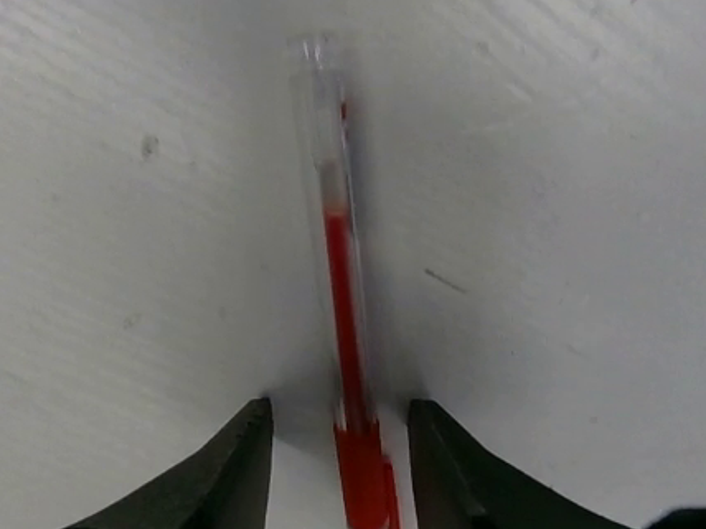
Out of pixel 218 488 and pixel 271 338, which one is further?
pixel 271 338

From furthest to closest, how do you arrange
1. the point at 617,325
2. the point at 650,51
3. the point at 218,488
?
the point at 617,325
the point at 650,51
the point at 218,488

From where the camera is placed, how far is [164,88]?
0.382ft

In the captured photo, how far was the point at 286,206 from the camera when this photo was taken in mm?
126

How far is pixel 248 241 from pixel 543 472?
91 mm

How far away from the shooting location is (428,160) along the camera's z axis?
0.401 ft

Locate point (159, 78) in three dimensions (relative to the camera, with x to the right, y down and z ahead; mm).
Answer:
(-34, -33, 116)

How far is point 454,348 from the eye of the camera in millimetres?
140

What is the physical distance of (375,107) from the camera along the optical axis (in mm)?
118

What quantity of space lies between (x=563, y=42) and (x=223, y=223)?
0.228ft

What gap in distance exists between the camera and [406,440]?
152 mm

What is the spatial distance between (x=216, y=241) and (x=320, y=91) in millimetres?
36

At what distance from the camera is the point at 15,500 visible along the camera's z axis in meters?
0.161

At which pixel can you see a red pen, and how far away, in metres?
(337, 262), 0.128 metres

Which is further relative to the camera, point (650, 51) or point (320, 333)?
point (320, 333)

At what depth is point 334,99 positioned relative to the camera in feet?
0.382

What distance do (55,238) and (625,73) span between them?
111 mm

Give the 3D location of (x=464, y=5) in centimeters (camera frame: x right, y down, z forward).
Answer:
(1.8, -4.3, 11.1)
